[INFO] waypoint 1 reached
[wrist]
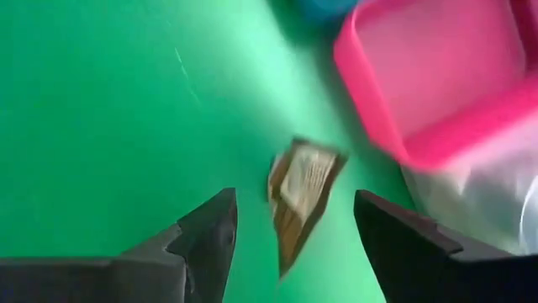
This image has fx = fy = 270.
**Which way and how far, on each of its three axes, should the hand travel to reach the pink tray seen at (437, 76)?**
Right: 140 millimetres, up: 34 millimetres, forward: 162 millimetres

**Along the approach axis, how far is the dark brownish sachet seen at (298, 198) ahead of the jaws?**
58 millimetres

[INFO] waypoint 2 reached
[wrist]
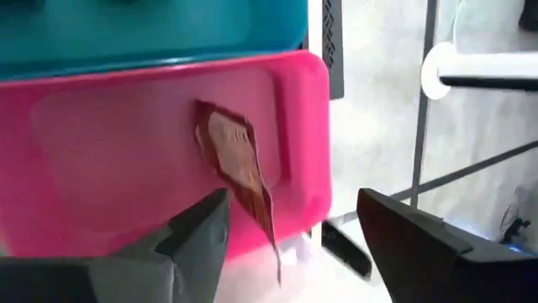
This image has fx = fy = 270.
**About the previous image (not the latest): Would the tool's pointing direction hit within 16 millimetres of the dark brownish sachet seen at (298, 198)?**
No

